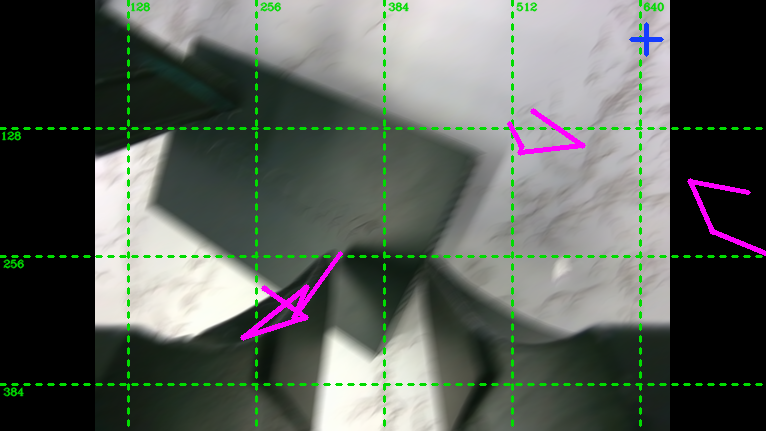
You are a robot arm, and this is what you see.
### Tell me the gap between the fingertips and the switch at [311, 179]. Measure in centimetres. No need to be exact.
5 centimetres.

